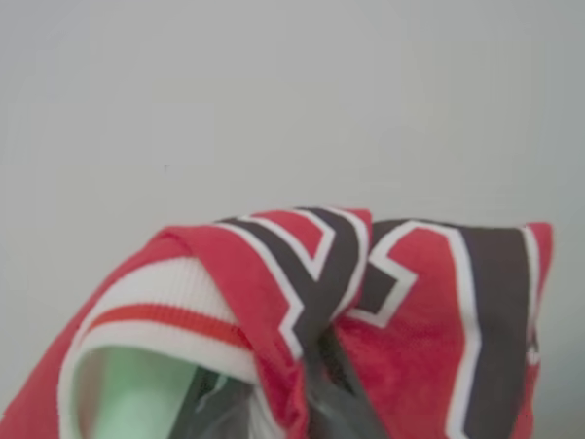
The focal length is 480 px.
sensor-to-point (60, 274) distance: 0.440 m
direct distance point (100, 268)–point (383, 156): 0.281 m
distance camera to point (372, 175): 0.434 m
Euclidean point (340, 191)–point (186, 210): 0.141 m
